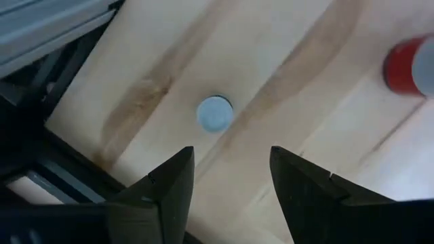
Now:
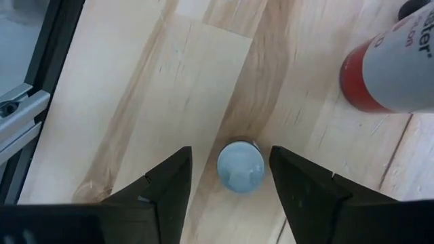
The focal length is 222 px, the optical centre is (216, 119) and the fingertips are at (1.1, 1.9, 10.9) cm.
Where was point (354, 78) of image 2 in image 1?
[402, 63]
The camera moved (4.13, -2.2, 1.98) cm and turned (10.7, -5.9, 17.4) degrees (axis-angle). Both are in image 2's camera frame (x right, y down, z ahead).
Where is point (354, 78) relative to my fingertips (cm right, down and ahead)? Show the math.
Match in image 1: (402, 63)
Lens distortion: small
Corrected for the turn = (402, 63) rotated by (-10.7, 5.9, -17.4) degrees = (412, 44)
Shift in x = 412 − 354 = 58 px
Pixels from centre = 412 − 216 = 196 px
Depth = (focal length × move right − pixels from centre × move ahead) ÷ shift = (222 × 4.13 − 196 × 1.98) ÷ 58 = (916.86 − 388.08) ÷ 58 = 528.78 ÷ 58 = 9.1 cm
Right of the camera = (x − centre x) × depth ÷ focal length = (354 − 216) × 9.1 ÷ 222 = 5.7 cm
Down from the camera = (y − centre y) × depth ÷ focal length = (78 − 119) × 9.1 ÷ 222 = -1.7 cm
Offset = (right, down, depth) − fingertips = (5.7, -1.7, 9.1) − (1.1, 1.9, 10.9) = (4.6, -3.6, -1.8) cm
Between the fingers? no
